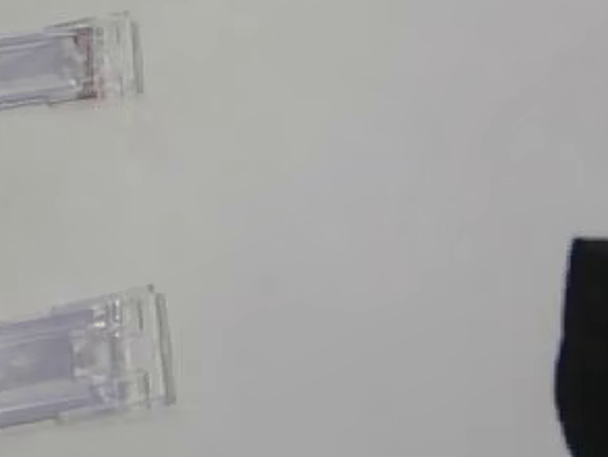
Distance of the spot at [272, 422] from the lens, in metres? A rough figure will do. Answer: Estimated at 0.32 metres.
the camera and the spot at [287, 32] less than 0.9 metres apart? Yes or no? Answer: Yes
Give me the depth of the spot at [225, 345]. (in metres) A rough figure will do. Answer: That's 0.33 metres.
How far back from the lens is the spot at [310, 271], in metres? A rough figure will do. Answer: About 0.34 metres from the camera.
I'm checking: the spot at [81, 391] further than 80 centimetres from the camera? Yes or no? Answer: No
